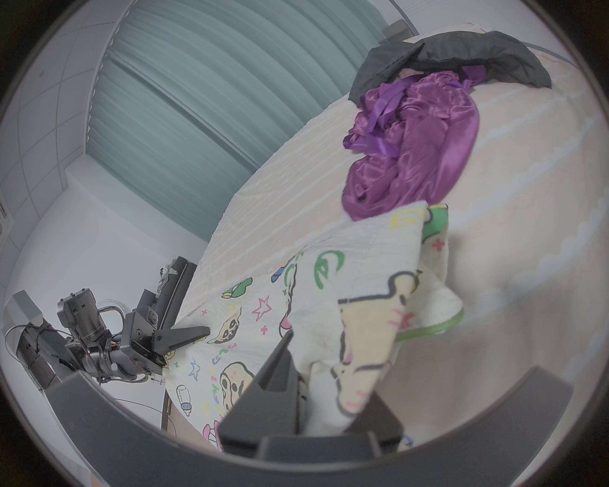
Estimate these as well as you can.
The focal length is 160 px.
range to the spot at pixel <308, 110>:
44.1 inches.
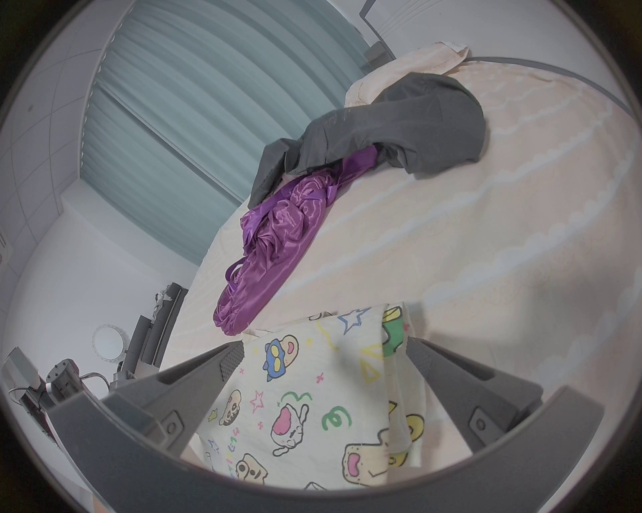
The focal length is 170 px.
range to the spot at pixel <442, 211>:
5.7 inches.
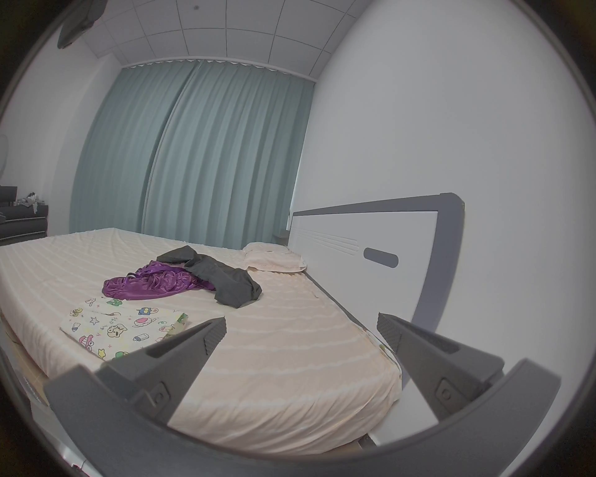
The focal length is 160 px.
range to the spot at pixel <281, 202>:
76.6 inches.
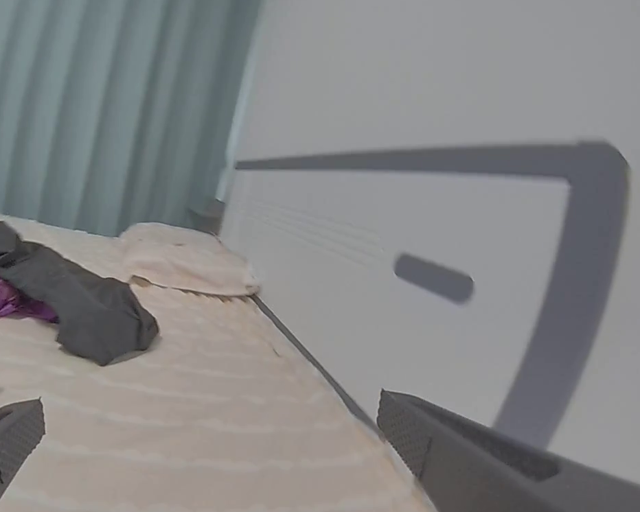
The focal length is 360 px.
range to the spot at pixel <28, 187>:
52.4 inches.
